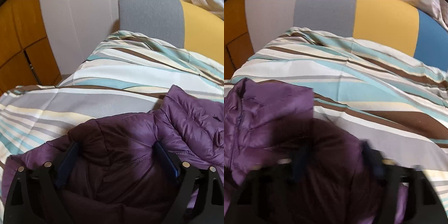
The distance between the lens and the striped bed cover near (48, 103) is 18 cm.
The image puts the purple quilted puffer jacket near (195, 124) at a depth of 9 cm.
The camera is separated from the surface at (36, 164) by 9 cm.
